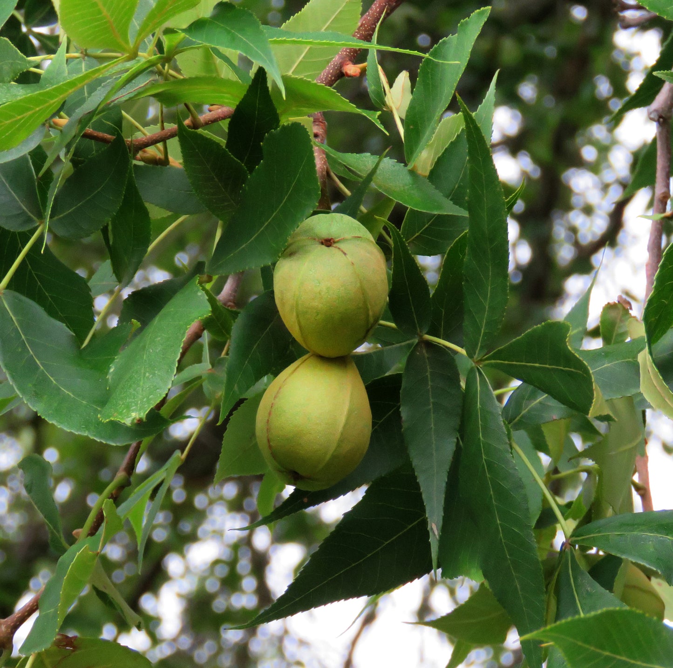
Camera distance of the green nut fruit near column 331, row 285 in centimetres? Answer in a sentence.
The camera depth at the green nut fruit near column 331, row 285 is 29.5 centimetres.
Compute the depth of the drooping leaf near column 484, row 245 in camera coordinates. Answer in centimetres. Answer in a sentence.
Along the camera's viewing axis, the drooping leaf near column 484, row 245 is 30.9 centimetres out.
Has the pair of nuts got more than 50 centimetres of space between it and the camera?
No
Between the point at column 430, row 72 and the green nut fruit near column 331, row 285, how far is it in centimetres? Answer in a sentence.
In the real scene, the green nut fruit near column 331, row 285 and the point at column 430, row 72 are separated by 8.4 centimetres, point to point.
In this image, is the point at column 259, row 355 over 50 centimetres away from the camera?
No
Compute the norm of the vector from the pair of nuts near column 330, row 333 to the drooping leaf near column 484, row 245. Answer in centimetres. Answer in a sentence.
Going straight from the pair of nuts near column 330, row 333 to the drooping leaf near column 484, row 245 covers 4.8 centimetres.
